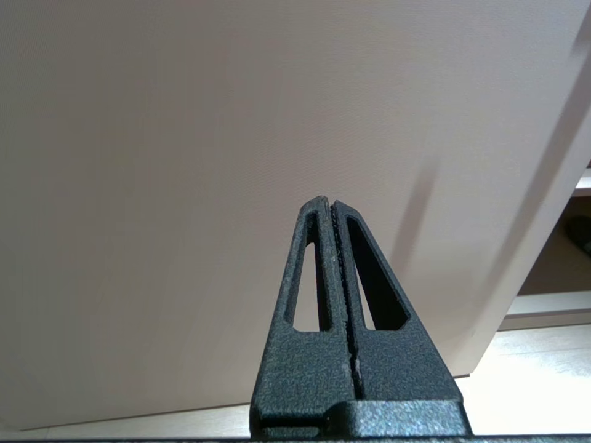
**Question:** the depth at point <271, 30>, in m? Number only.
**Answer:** 0.369

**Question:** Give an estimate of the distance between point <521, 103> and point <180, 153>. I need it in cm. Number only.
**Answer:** 38.7

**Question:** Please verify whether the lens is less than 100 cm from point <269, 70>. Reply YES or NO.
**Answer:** YES

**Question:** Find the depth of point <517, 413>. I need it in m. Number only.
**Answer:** 0.793

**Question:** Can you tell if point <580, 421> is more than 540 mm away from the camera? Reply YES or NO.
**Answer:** YES

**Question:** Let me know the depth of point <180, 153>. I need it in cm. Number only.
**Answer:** 43.6

